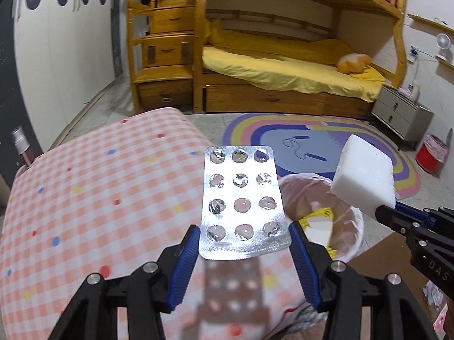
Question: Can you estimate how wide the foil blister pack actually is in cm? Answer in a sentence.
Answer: For the foil blister pack, the width is 5 centimetres.

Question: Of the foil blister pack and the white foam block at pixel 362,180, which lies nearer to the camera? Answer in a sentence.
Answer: Of the foil blister pack and the white foam block at pixel 362,180, the camera is closer to the foil blister pack.

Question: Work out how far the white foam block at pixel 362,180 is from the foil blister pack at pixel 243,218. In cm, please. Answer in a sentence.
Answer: The straight-line distance between the white foam block at pixel 362,180 and the foil blister pack at pixel 243,218 is 12 centimetres.

